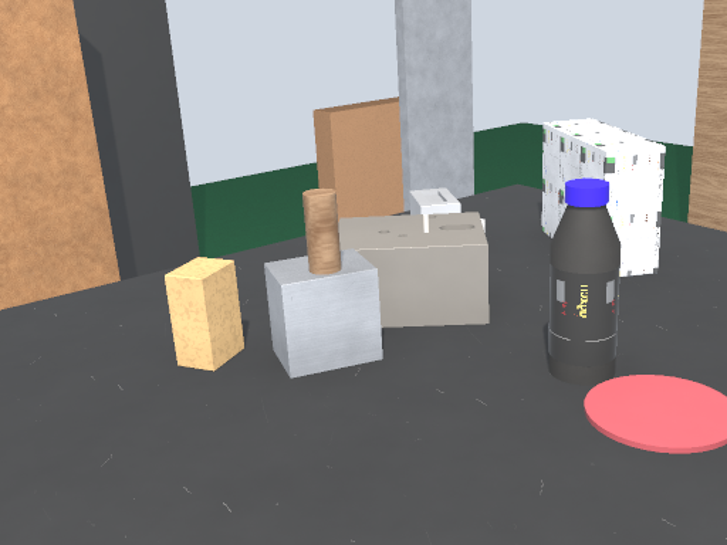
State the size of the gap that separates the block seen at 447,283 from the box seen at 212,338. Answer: 0.082 m
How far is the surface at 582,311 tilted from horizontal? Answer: 90 deg
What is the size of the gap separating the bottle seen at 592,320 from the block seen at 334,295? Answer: 0.129 m
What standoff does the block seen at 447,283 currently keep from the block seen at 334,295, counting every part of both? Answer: 0.010 m
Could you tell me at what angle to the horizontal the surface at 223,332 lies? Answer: 90 deg
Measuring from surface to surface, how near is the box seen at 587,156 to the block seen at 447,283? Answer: 0.114 m
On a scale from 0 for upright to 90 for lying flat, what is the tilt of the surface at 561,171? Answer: 0 deg
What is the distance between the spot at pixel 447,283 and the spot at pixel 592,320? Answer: 0.153 m
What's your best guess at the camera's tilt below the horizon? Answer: 19 deg
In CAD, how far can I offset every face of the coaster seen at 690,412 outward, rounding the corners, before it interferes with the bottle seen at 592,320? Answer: 0.005 m
